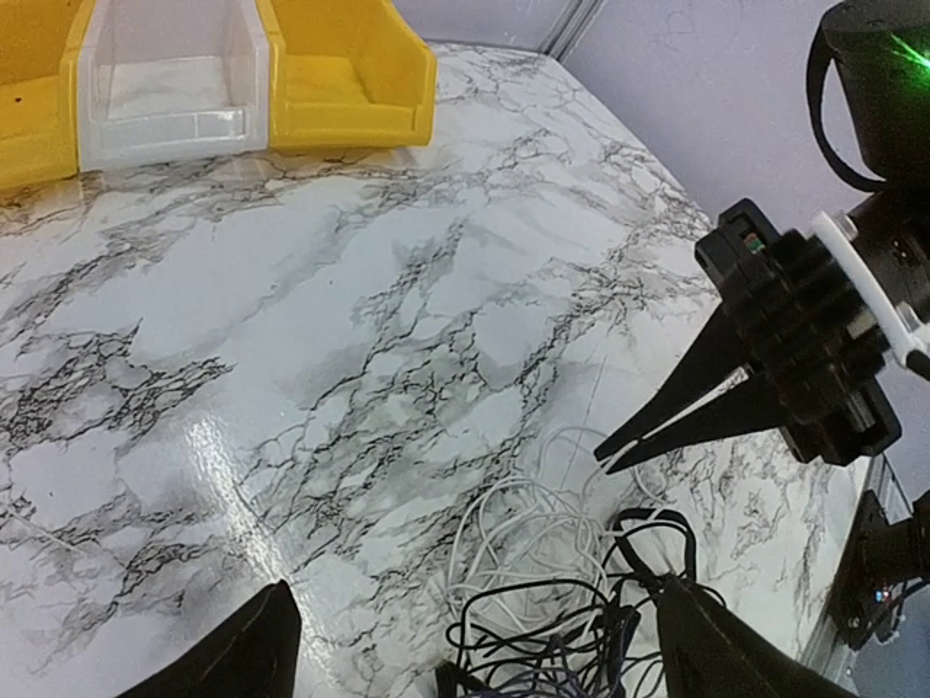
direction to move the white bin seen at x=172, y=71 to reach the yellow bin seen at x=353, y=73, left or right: right
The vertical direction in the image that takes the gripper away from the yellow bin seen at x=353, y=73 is down.
